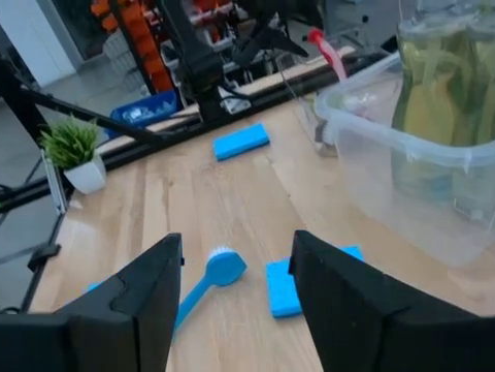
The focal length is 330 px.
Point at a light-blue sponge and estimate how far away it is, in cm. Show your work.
Position in the image: (246, 138)
Edges: (214, 151), (266, 132)
Apparent size = sqrt((266 - 214)**2 + (151 - 132)**2) = 55 px
Physical size ~ 10.2 cm
Depth = focal length * physical size / apparent size = 330 * 10.2 / 55 = 61.2 cm
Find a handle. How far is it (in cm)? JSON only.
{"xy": [192, 300], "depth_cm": 38.2}
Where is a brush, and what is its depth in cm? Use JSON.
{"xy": [226, 265], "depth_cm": 38.7}
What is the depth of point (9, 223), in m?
2.70
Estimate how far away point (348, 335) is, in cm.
7.2
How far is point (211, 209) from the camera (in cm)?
52.7
